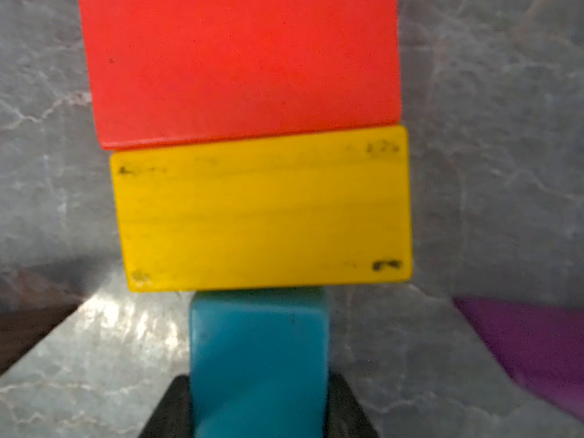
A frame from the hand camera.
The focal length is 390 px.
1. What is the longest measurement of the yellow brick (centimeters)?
5.7
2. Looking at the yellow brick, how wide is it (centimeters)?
2.7
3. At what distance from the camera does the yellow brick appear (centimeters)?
7.6
